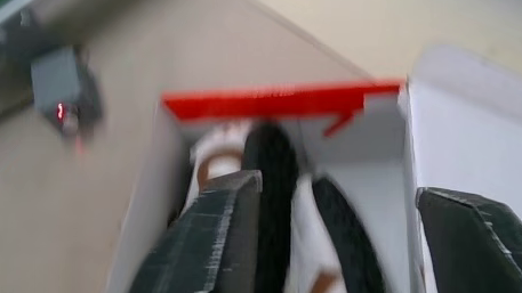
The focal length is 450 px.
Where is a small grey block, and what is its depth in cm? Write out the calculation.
Position in the image: (63, 87)
Edge pixels: (46, 54), (81, 126)
Size in the image = √((81 − 46)² + (126 − 54)²) = 80 px
Real size ≈ 6.3 cm
Depth = focal length × real size / size in the image = 450 × 6.3 / 80 = 35.4 cm
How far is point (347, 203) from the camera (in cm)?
22.4
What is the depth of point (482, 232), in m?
0.073
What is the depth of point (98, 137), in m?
0.357
